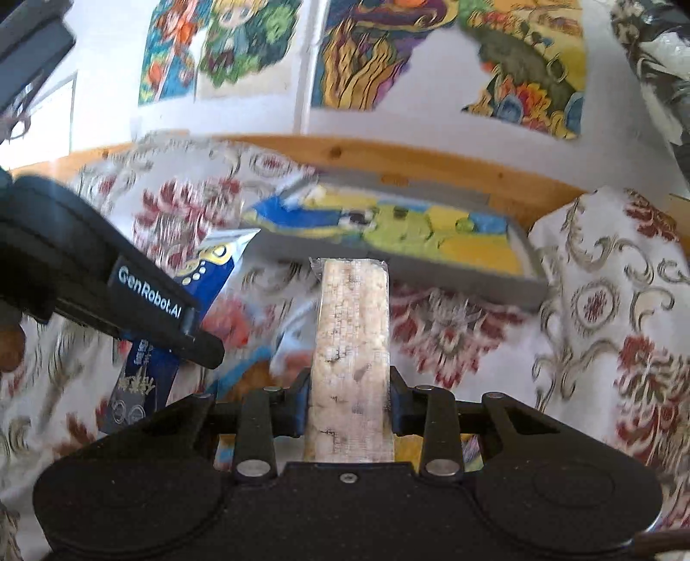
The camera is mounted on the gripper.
Estimate depth: the surface at (138,171).
A: 800 mm
B: 374 mm
B
From this vantage point, how far off is the surface at (357,228)?
A: 443 mm
B: 250 mm
A
Assess if the surface at (205,84) is at a larger distance from the camera than the surface at (417,370).
A: No
B: Yes
B
How far from the camera would you say the surface at (434,245) is?
A: 1582 mm
B: 810 mm
C: 415 mm
C
What depth would a depth sensor at the camera report for the surface at (230,357)?
A: 1206 mm
B: 267 mm
C: 2561 mm
D: 568 mm
B
What's the camera's distance to the surface at (314,171)?
A: 543 mm
B: 317 mm
A
